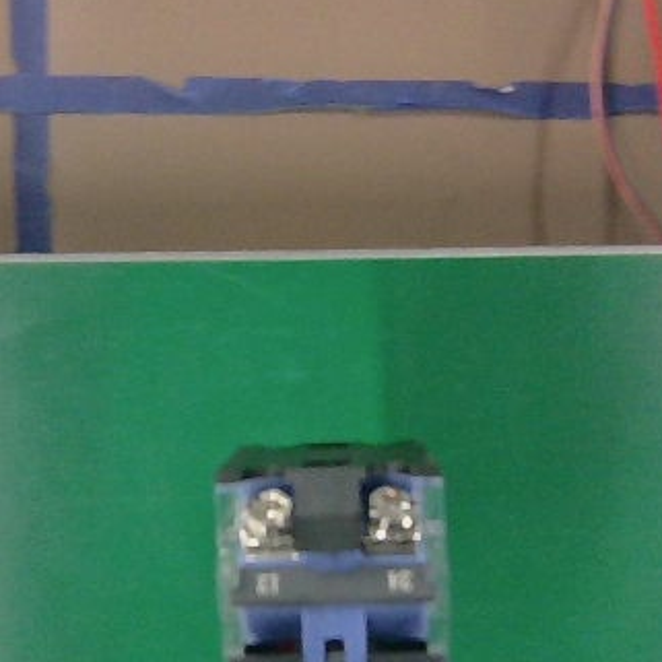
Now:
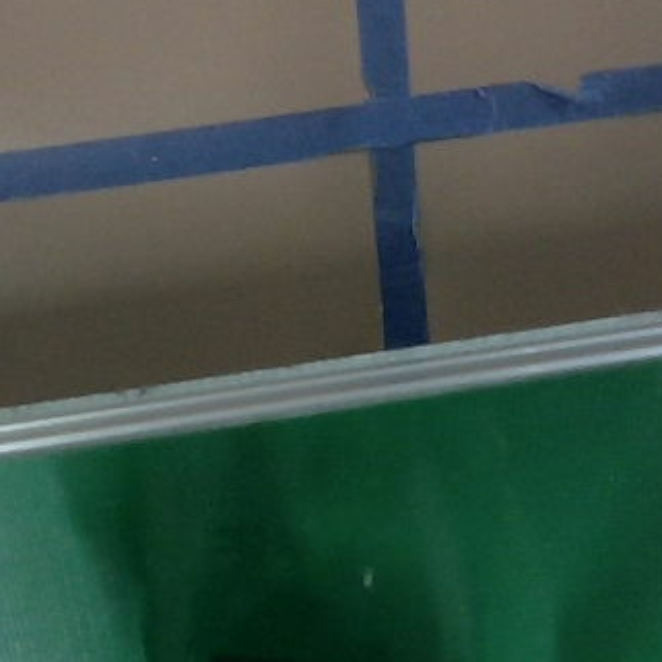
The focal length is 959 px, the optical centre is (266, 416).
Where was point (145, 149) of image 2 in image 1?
out of view
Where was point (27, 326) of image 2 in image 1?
out of view
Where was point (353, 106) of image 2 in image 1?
[4, 76]
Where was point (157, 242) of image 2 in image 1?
out of view
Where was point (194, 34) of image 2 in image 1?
out of view
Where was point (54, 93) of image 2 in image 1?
out of view
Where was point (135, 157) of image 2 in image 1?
out of view
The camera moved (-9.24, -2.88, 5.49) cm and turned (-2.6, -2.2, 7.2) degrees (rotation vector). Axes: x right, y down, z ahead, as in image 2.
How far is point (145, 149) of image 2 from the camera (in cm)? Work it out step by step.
Same point in image 1: out of view, so can't triangulate
Estimated depth ≈ 20.6 cm
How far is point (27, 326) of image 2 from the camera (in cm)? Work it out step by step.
Same point in image 1: out of view, so can't triangulate
Estimated depth ≈ 21.4 cm
